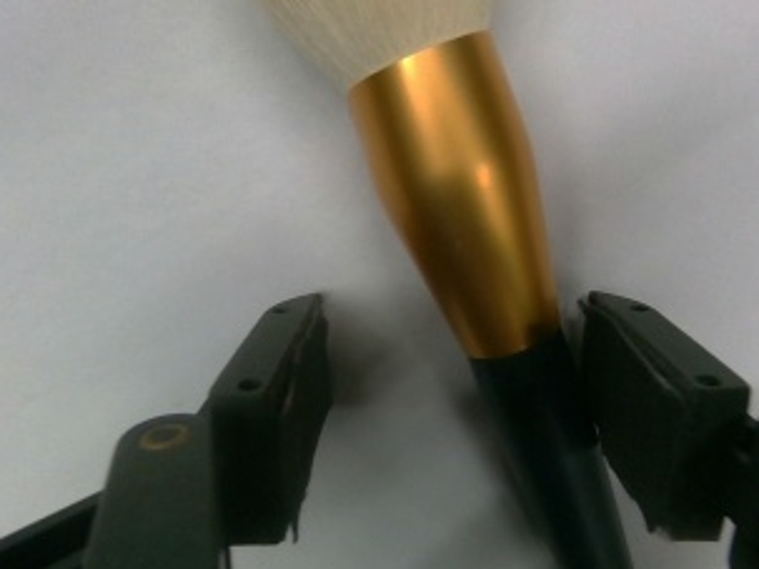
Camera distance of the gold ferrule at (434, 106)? 0.066 m
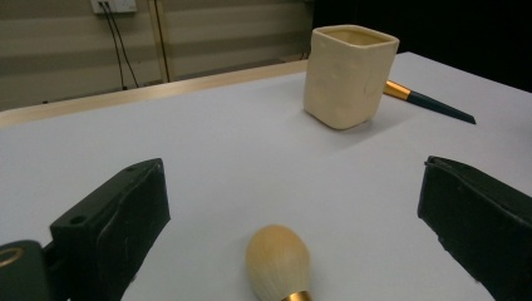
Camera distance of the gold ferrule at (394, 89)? 0.436 m
